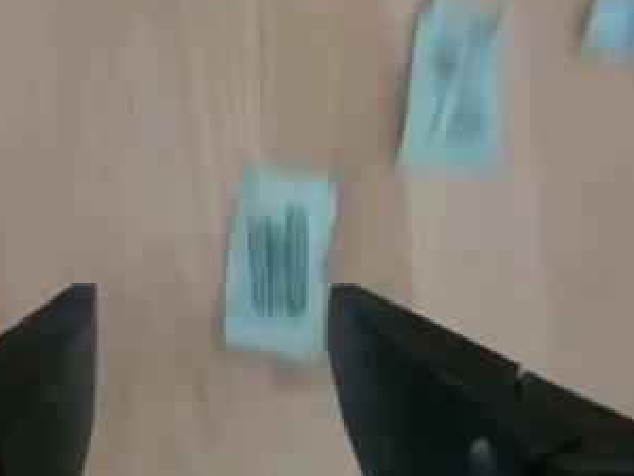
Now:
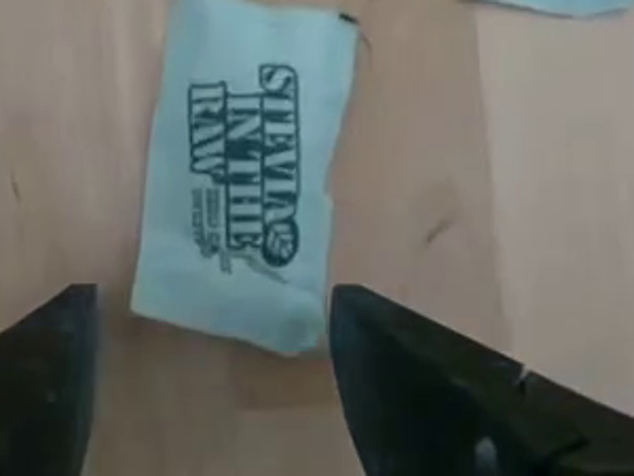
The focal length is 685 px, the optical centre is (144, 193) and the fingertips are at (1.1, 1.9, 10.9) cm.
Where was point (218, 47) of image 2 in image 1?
[265, 197]
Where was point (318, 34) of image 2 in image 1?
[317, 188]
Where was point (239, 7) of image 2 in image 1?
[275, 175]
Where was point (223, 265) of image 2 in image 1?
[269, 314]
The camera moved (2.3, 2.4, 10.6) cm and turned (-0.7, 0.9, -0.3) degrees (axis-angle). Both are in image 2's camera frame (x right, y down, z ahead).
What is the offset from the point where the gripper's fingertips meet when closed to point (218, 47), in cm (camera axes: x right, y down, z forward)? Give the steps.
Match in image 1: (265, 197)
Lens distortion: small
Without the rotation = (265, 197) rotated by (0.7, -0.9, 0.3) degrees = (254, 189)
Shift in y = 189 − 47 = 142 px
Pixels from centre = 189 − 193 = -4 px
Depth = (focal length × move down − pixels from centre × move ahead) / shift = (685 × 2.4 − (-4) × 10.6) / 142 = (1644 − (-42.4)) / 142 = 1686.4 / 142 = 11.9 cm
Right of the camera = (x − centre x) × depth / focal length = (218 − 144) × 11.9 / 685 = 1.3 cm
Down from the camera = (y − centre y) × depth / focal length = (47 − 193) × 11.9 / 685 = -2.5 cm
From the fingertips = (right, down, depth) − fingertips = (1.3, -2.5, 11.9) − (1.1, 1.9, 10.9) = (0.2, -4.4, 1.0) cm
If I closed now, would that point be between the fingertips? no
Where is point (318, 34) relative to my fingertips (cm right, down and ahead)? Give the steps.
Match in image 1: (317, 188)
Lens distortion: small
Without the rotation = (317, 188) rotated by (0.7, -0.9, 0.3) degrees = (306, 181)
Shift in y = 181 − 34 = 147 px
Pixels from centre = 181 − 193 = -12 px
Depth = (focal length × move down − pixels from centre × move ahead) / shift = (685 × 2.4 − (-12) × 10.6) / 147 = (1644 − (-127.2)) / 147 = 1771.2 / 147 = 12.0 cm
Right of the camera = (x − centre x) × depth / focal length = (318 − 144) × 12.0 / 685 = 3.0 cm
Down from the camera = (y − centre y) × depth / focal length = (34 − 193) × 12.0 / 685 = -2.8 cm
From the fingertips = (right, down, depth) − fingertips = (3.0, -2.8, 12.0) − (1.1, 1.9, 10.9) = (1.9, -4.7, 1.1) cm
If I closed now, would that point be between the fingertips? no
